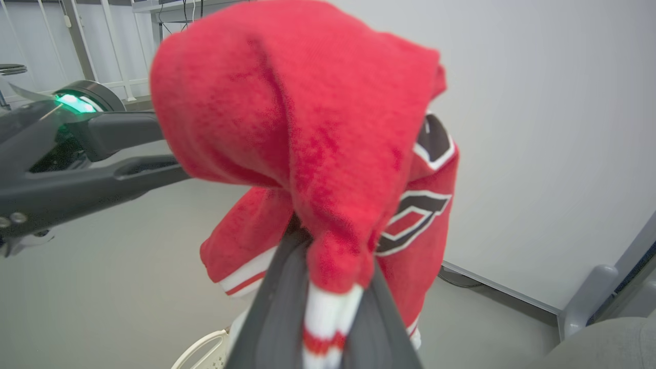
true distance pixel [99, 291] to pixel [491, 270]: 107.6 cm
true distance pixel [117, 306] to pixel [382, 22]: 97.8 cm
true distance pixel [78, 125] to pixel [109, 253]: 93.7 cm
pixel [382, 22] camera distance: 56.7 cm
